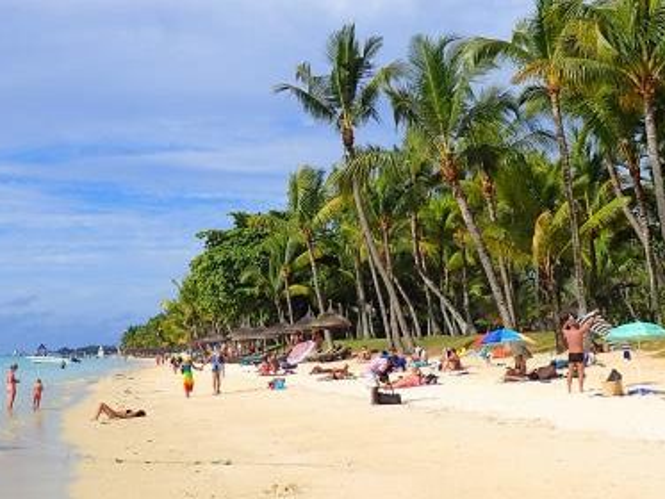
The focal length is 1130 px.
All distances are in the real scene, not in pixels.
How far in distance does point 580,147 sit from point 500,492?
1175 inches

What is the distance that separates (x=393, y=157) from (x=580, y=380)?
17.3 m

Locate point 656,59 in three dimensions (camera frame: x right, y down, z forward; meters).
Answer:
(6.50, -3.80, 22.73)

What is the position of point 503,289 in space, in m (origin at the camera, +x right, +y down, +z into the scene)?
(6.45, 1.51, 42.67)

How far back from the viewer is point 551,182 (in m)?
38.4

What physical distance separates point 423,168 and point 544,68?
579 inches

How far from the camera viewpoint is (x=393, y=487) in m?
10.0

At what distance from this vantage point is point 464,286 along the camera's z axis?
2032 inches

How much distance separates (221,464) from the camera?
13249 mm

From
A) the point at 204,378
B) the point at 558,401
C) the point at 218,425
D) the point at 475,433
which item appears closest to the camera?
the point at 475,433

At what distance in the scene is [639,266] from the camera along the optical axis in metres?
51.1

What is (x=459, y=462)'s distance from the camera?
11369 mm

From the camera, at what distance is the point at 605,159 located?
1362 inches

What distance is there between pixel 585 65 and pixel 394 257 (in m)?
33.6

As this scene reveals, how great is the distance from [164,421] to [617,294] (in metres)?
43.8

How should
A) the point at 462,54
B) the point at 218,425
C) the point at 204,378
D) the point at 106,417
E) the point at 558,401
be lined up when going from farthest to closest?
the point at 204,378, the point at 462,54, the point at 106,417, the point at 218,425, the point at 558,401

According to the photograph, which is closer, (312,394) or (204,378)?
(312,394)

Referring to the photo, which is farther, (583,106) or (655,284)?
(655,284)

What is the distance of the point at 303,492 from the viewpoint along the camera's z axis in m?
10.2

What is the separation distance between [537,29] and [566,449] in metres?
17.3

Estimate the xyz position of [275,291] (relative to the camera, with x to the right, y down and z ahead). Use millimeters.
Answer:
(-3275, 2411, 65104)

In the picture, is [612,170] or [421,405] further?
[612,170]

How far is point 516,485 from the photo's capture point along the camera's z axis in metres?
9.42
